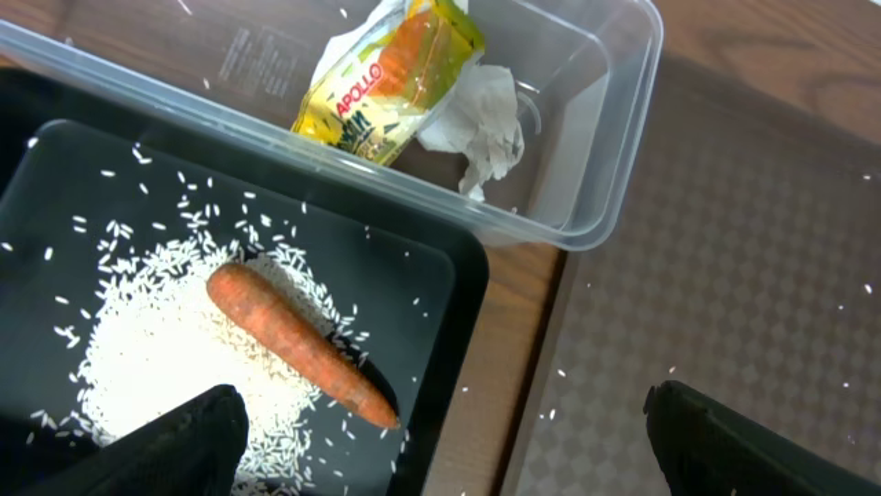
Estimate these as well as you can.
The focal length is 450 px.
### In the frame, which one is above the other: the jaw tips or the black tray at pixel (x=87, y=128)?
The black tray at pixel (x=87, y=128).

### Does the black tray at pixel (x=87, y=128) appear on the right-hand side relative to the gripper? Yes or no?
No.

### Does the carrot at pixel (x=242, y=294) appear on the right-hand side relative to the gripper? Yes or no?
No.

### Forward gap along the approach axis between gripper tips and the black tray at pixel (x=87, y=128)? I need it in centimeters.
18.0

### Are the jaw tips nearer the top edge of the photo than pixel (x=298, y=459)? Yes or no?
Yes.

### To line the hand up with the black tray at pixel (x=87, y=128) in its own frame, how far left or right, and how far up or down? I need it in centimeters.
left by 19.9, up by 2.4

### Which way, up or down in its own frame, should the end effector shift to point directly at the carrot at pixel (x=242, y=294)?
down

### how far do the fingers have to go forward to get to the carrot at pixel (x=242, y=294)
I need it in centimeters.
12.2

